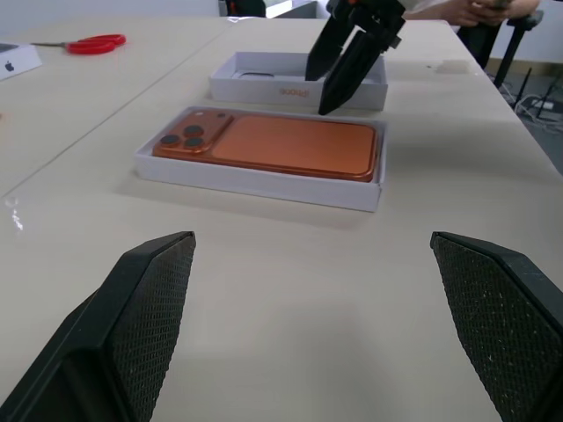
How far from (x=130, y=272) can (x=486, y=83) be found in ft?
1.47

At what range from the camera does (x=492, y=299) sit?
74mm

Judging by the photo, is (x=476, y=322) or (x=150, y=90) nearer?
(x=476, y=322)

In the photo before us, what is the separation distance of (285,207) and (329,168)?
1.54 inches

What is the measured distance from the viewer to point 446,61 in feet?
1.52

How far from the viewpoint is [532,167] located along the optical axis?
0.26 metres

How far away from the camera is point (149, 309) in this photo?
69mm

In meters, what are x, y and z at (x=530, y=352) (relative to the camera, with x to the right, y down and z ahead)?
(0.045, 0.025, 0.062)

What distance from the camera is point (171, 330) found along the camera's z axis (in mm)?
82

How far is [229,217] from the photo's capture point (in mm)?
224

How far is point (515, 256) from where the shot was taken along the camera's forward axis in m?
0.07

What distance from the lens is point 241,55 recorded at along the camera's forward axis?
398mm

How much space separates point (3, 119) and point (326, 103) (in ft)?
1.06

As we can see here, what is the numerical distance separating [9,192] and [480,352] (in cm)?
30.1

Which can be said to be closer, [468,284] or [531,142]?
[468,284]

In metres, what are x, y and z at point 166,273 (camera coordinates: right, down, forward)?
(-0.027, 0.014, 0.080)

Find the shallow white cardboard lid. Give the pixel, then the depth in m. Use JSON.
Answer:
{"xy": [263, 83], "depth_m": 0.344}

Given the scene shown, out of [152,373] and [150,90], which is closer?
[152,373]

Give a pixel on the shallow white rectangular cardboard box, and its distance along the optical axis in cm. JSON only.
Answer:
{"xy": [263, 180], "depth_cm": 22.4}
